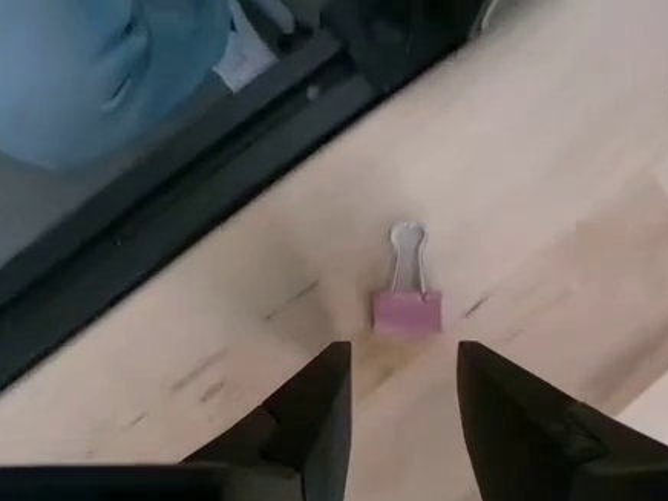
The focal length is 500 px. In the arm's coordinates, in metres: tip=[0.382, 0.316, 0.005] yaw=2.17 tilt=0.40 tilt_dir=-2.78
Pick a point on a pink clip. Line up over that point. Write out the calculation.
Pink clip: at (405, 301)
Going straight down, the gripper lands at: (406, 357)
Gap right in the image ≈ -0.001 m
Gap up in the image ≈ 0.013 m
Image right, in the arm's axes = (cos(yaw), sin(yaw)) = (cos(2.17), sin(2.17)) = (-0.564, 0.826)
Image up, in the arm's axes = (-sin(yaw), cos(yaw)) = (-0.826, -0.564)
Move = gap right · image right + gap up · image up = -0.001 · (-0.564, 0.826) + 0.013 · (-0.826, -0.564) = (-0.010, -0.008) m
Goal = tip + move = (0.382, 0.316) + (-0.010, -0.008) = (0.372, 0.308) m
Length of the move = √((-0.010)² + (-0.008)²) = 0.013 m
Lined up to begin with (within 0.02 m)? 0.013 < 0.02, so yes
